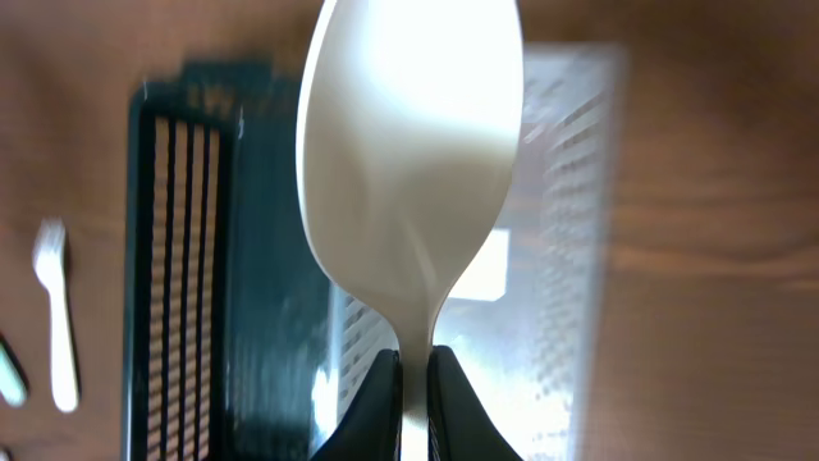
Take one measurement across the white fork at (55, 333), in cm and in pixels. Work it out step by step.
Real span ≈ 16.5 cm
Edge pixels: (47, 220), (62, 411)
Apparent span = sqrt((62 - 47)^2 + (411 - 220)^2) = 192 px
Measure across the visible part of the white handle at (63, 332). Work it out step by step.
Real span ≈ 10.7 cm
Edge pixels: (63, 288), (64, 411)
Apparent span = sqrt((64 - 63)^2 + (411 - 288)^2) = 123 px
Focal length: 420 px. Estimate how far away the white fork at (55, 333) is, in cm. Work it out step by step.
Distance from the camera = focal length * real span / apparent span = 420 * 16.5 / 192 = 36.1 cm
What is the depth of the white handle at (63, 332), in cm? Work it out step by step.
Distance from the camera = focal length * real span / apparent span = 420 * 10.7 / 123 = 36.5 cm
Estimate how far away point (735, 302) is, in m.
0.260
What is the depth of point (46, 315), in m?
0.362
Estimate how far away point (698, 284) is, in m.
0.264
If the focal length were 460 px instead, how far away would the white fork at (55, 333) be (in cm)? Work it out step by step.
Distance from the camera = focal length * real span / apparent span = 460 * 16.5 / 192 = 39.5 cm
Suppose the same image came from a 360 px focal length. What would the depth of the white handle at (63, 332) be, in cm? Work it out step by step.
Distance from the camera = focal length * real span / apparent span = 360 * 10.7 / 123 = 31.3 cm
